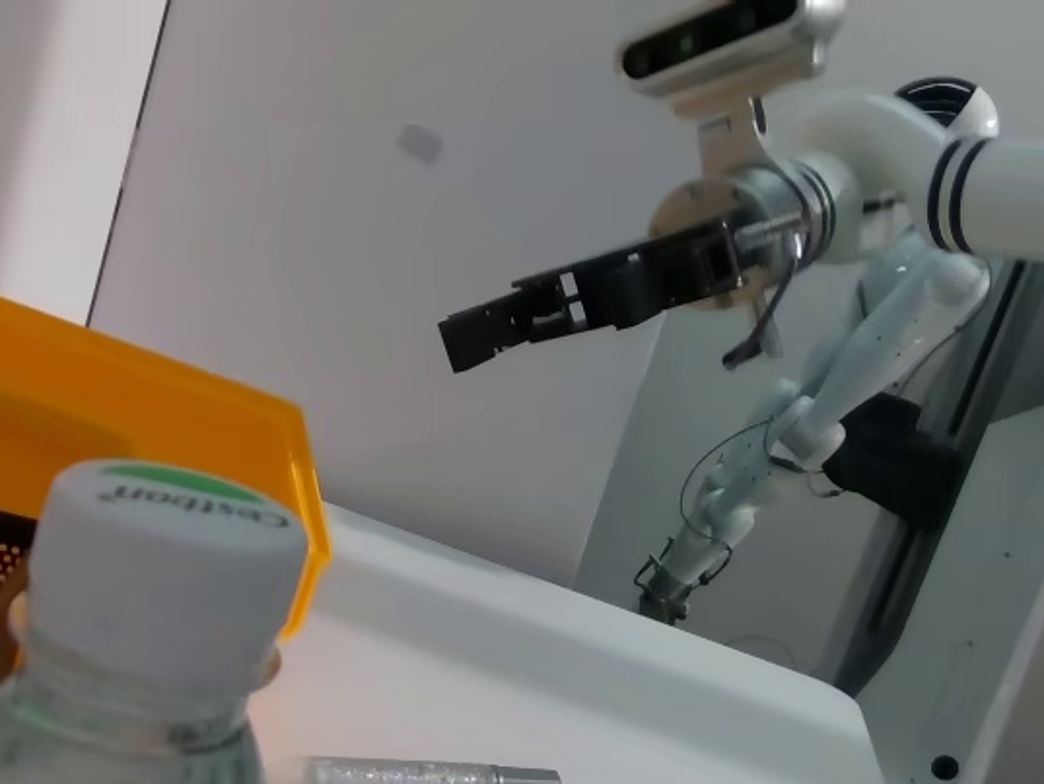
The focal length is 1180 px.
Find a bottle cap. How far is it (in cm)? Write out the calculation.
Position in the image: (166, 569)
Endpoints: (36, 536), (288, 611)
Size in pixels = √((288 - 36)² + (611 - 536)²) = 263 px
Actual size ≈ 3.0 cm
Depth = focal length · actual size / size in pixels = 1180 · 3.0 / 263 = 13.5 cm
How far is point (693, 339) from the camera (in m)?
2.325
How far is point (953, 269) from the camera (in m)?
1.761
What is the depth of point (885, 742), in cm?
200.9
